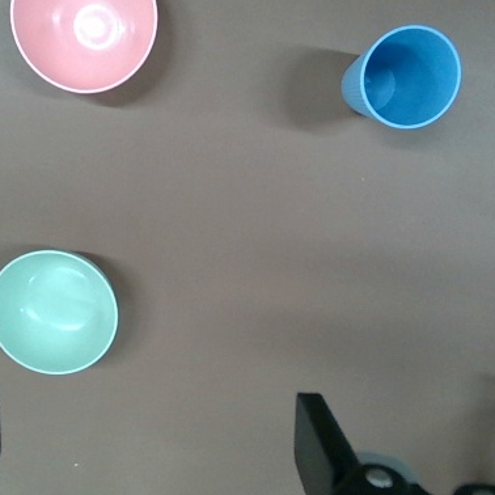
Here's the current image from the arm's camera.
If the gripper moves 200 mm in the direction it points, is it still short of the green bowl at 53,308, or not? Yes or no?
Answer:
Yes
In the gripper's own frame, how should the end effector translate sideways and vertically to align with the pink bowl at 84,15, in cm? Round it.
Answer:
left: 9 / up: 22
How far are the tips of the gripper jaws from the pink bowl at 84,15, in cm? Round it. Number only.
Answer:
45
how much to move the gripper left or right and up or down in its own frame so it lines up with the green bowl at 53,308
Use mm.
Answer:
left: 134 / down: 87
